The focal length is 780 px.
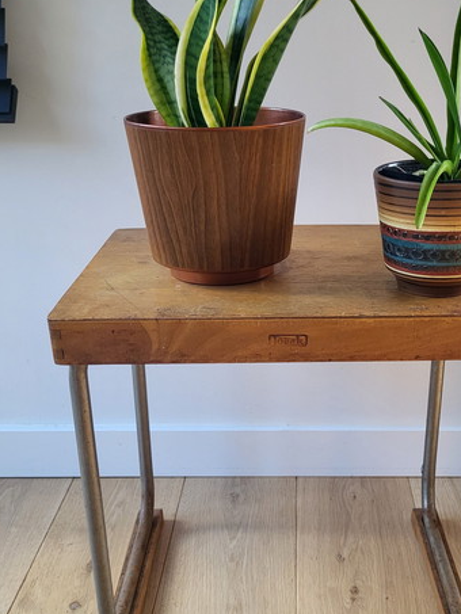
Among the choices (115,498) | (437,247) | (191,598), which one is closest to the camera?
(437,247)

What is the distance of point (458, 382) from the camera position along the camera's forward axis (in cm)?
149

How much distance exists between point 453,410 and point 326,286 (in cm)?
63

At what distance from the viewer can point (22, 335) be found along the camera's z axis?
5.06 ft

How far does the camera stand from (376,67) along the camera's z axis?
1320mm

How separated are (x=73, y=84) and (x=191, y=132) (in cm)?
54

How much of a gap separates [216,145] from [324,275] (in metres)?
0.24

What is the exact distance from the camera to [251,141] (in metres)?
0.93

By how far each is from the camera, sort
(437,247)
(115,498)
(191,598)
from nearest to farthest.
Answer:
(437,247)
(191,598)
(115,498)

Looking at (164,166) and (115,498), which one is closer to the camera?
(164,166)

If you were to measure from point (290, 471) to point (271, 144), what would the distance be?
2.74ft

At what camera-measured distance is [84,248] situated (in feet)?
4.83

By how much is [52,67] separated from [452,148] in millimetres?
737

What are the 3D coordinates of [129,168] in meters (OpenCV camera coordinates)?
(-0.18, -0.24, 1.42)

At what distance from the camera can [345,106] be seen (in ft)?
4.43

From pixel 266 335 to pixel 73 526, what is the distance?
738 mm

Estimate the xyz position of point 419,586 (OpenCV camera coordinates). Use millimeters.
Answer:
(313, 464, 1262)

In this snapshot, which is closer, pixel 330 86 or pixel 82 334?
pixel 82 334

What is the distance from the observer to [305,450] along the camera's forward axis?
1.56 meters

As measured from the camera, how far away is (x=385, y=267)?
3.52 feet

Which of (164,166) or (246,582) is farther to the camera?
(246,582)

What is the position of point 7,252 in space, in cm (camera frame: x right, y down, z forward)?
(-41, -10, 149)

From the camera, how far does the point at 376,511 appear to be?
1462mm
